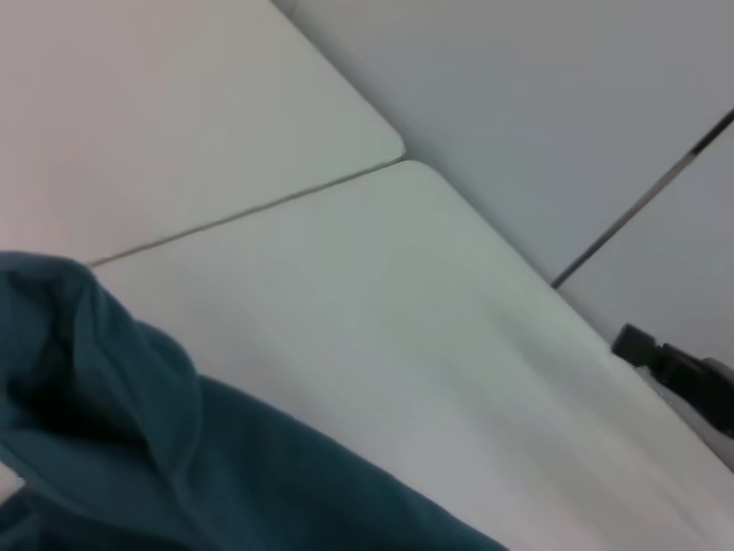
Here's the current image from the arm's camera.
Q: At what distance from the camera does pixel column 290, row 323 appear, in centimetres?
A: 46.3
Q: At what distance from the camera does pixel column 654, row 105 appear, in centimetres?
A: 52.3
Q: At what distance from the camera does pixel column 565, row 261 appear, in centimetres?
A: 61.6
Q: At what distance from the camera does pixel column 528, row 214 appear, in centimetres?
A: 62.4
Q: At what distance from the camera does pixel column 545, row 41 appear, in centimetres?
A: 55.8
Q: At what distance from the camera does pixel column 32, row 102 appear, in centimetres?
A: 48.2
